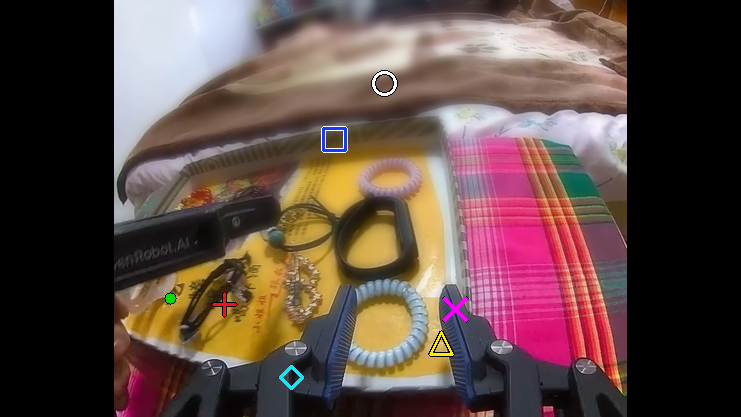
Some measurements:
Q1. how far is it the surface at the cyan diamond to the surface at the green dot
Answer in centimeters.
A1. Roughly 21.1 cm

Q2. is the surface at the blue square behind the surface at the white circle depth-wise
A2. No

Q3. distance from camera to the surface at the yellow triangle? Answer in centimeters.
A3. Roughly 13.9 cm

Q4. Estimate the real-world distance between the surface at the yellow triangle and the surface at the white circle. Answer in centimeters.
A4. Roughly 55.3 cm

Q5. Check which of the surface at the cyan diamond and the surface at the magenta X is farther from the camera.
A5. The surface at the magenta X

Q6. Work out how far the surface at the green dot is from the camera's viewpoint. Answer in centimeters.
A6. Roughly 20.2 cm

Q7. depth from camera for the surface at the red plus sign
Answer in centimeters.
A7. Roughly 18.7 cm

